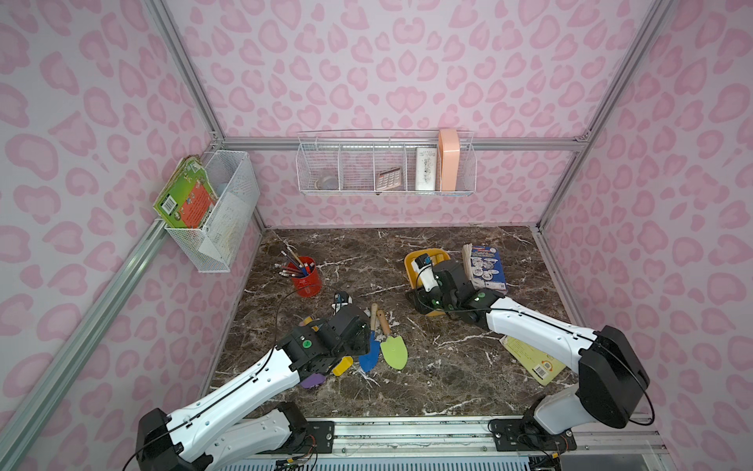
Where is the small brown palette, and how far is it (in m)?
(387, 179), 0.965 m
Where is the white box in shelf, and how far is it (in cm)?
(426, 157), 93.2 cm
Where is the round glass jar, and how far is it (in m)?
(324, 182), 0.948 m
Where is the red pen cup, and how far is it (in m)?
(308, 286), 1.068 m
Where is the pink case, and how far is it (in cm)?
(450, 139), 83.7 cm
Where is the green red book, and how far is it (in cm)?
(188, 198), 73.5 cm
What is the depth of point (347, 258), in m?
1.133
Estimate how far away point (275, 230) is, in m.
1.241
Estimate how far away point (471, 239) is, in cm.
119.3
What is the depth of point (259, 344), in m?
0.916
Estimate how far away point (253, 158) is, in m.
1.027
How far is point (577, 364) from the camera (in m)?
0.440
